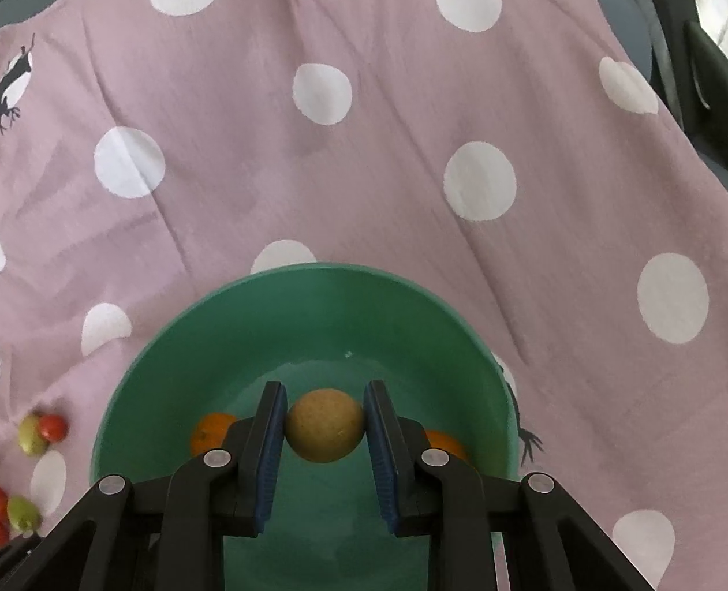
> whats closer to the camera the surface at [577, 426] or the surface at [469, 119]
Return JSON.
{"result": "surface at [577, 426]"}
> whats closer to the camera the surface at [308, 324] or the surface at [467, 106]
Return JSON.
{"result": "surface at [308, 324]"}
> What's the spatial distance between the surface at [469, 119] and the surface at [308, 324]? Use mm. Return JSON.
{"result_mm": 222}
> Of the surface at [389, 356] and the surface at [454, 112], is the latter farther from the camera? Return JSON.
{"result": true}
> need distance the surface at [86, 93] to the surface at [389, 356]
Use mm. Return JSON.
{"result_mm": 327}
